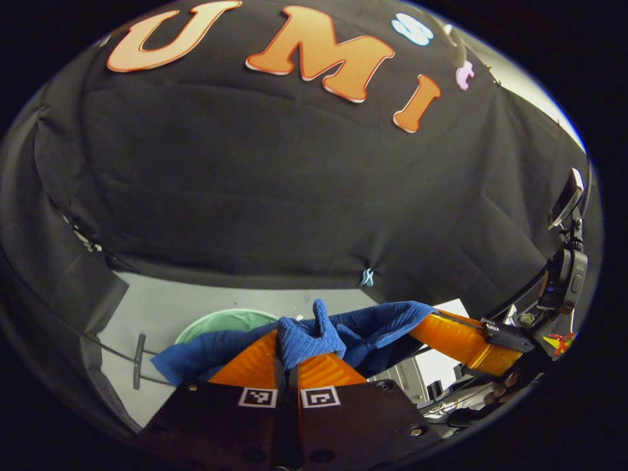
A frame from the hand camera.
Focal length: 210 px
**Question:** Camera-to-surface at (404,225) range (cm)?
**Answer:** 90.1

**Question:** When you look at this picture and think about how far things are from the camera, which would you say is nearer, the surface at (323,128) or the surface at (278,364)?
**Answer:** surface at (278,364)

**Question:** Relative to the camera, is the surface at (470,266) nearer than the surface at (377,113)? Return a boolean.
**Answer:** False

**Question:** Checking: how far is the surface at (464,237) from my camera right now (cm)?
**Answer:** 86.1

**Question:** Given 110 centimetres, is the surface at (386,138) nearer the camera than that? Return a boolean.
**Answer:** True

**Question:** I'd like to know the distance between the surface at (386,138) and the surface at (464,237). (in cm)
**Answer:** 69.2

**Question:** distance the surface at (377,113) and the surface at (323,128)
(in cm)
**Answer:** 19.3

